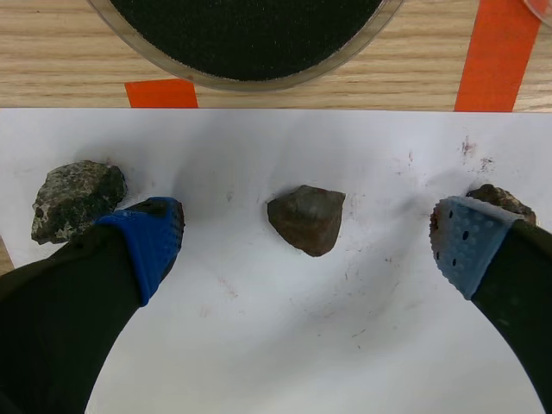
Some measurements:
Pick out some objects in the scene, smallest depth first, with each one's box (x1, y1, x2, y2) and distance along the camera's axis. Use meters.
- dish of black powder: [111, 0, 382, 81], 0.093 m
- gray speckled rock: [31, 160, 127, 244], 0.094 m
- clear round dish: [88, 0, 403, 91], 0.094 m
- orange tape strip: [455, 0, 540, 112], 0.098 m
- orange tape strip: [125, 79, 198, 108], 0.101 m
- gray speckled rock: [267, 185, 346, 257], 0.108 m
- brown rock: [467, 184, 536, 225], 0.110 m
- white paper sheet: [0, 110, 552, 414], 0.145 m

